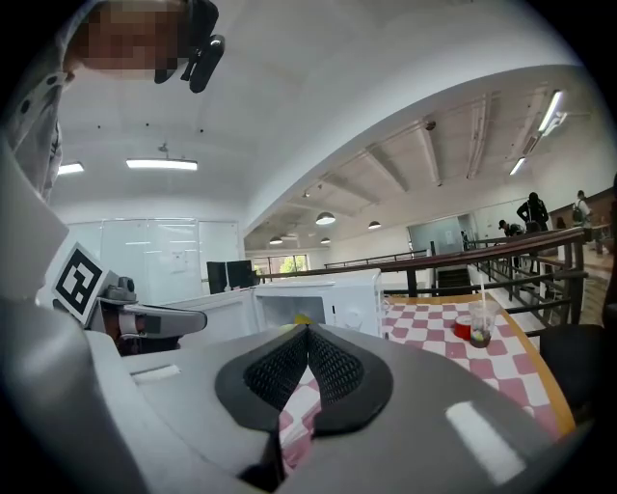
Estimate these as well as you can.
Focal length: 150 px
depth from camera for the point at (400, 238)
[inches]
Its depth is about 172.6 in.
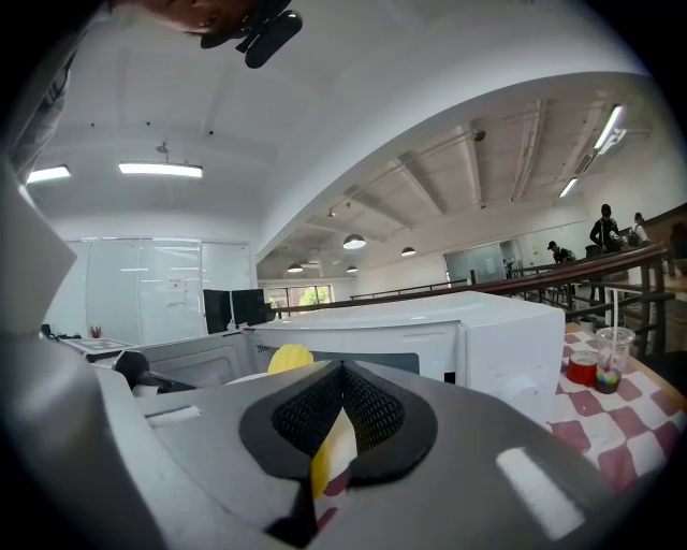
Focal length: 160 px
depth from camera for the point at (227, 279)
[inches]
Its depth is about 101.4 in.
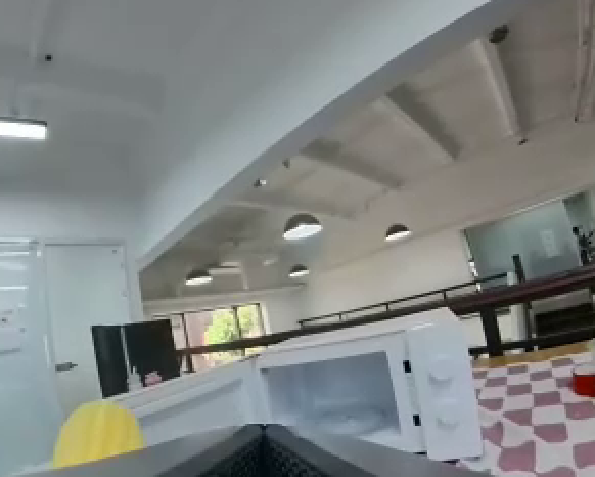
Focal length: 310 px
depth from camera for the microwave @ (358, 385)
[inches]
Its depth is about 31.2 in.
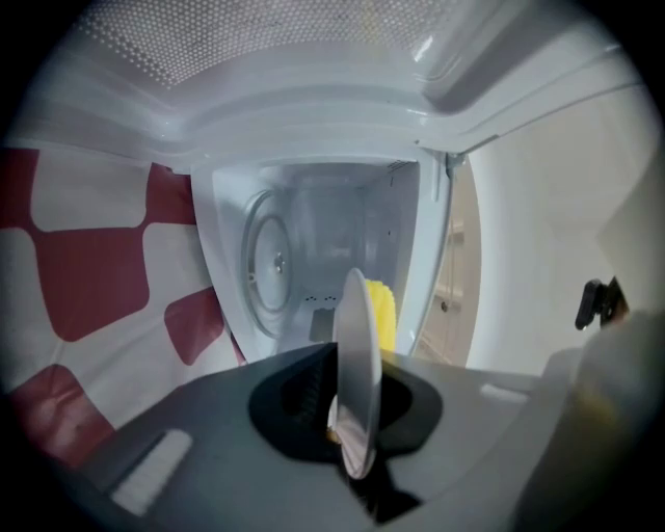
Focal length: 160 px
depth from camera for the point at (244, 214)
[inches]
Its depth is about 6.3 in.
